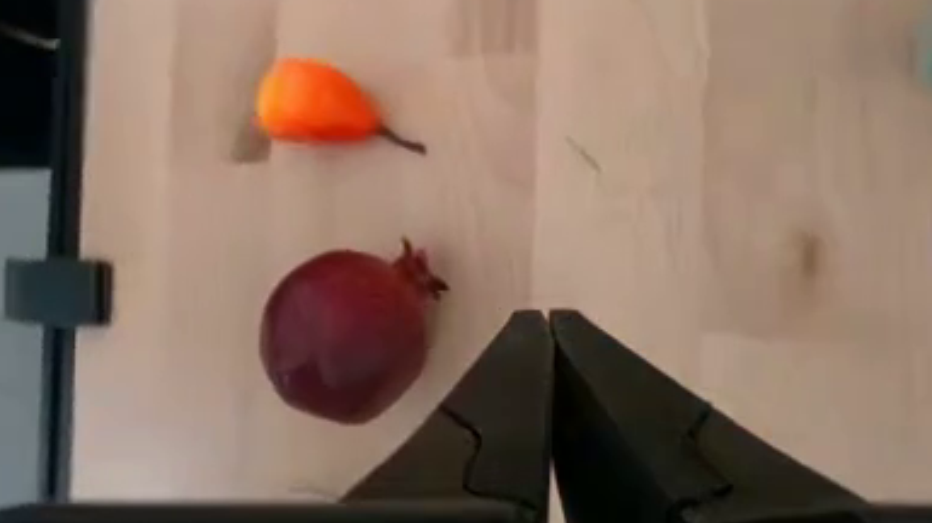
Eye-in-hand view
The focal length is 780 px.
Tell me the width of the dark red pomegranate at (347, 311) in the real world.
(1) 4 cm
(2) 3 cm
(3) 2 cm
1
